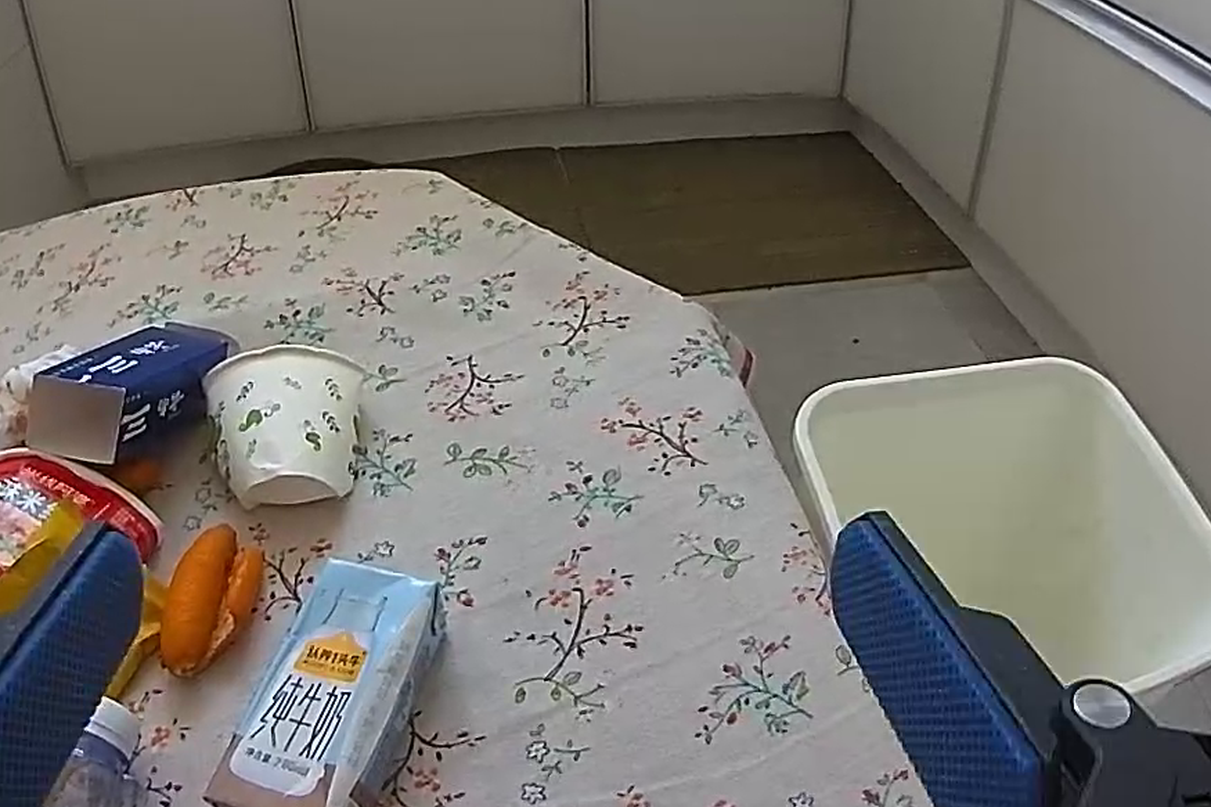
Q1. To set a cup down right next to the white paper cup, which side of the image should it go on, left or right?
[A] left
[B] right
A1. [A] left

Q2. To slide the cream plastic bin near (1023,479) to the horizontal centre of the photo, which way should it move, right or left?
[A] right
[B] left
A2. [B] left

